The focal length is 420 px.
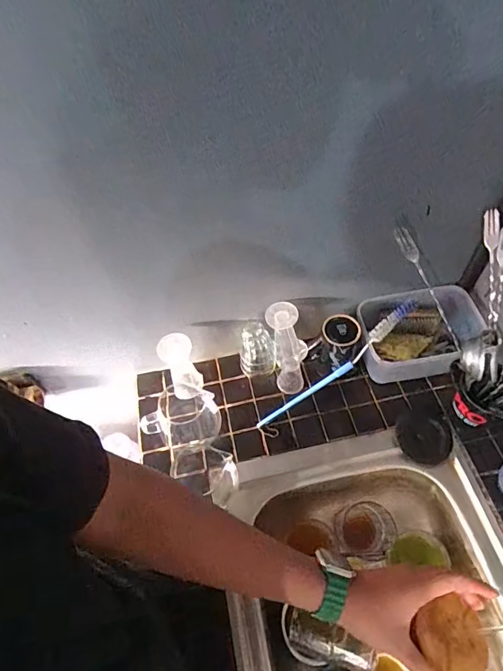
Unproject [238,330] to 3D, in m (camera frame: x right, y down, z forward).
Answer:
(-0.022, -0.008, 0.714)

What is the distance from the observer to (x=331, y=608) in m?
0.436

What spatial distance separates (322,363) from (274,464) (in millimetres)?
200

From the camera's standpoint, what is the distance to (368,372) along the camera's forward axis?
73.2cm

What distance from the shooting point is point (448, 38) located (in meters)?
0.423

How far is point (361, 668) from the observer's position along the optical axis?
1.750 ft

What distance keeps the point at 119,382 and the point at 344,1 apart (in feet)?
2.172

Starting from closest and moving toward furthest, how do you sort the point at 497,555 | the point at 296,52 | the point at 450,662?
the point at 296,52 → the point at 450,662 → the point at 497,555

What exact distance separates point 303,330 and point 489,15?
481mm

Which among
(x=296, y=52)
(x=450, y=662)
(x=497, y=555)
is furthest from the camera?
(x=497, y=555)

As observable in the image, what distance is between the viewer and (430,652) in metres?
0.424

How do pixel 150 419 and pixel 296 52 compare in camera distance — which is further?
pixel 150 419

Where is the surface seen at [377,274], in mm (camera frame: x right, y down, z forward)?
(206, -100, 690)

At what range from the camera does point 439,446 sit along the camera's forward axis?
0.663m

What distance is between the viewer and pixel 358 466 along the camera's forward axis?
675 mm

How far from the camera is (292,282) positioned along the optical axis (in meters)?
0.678

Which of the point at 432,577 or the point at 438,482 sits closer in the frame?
the point at 432,577

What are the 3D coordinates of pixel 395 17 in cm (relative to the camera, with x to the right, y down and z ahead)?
(12.6, -27.9, 37.1)

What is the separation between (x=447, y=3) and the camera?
15.27 inches

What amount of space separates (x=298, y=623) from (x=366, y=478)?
23.9cm

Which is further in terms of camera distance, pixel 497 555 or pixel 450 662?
pixel 497 555

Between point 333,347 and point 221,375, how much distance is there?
21.4 cm

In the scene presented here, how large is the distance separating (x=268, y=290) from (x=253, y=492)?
32.1 cm
